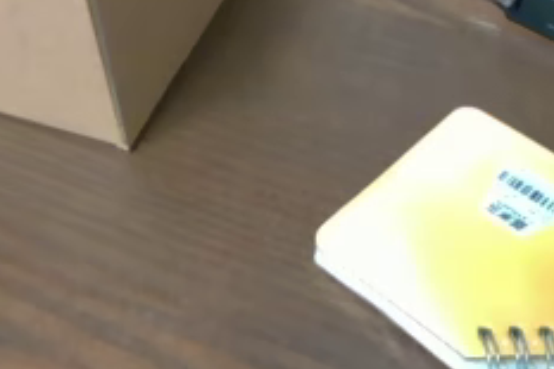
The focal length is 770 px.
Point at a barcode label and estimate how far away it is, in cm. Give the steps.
Pixel: (526, 203)
Endpoints: (496, 183), (553, 222)
Size in pixels = √((553 - 496)² + (222 - 183)²) = 69 px
Actual size ≈ 2.1 cm
Distance = focal length · actual size / size in pixels = 770 · 2.1 / 69 = 23.4 cm
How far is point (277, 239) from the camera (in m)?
0.24
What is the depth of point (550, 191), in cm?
24.2
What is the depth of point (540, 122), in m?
0.28
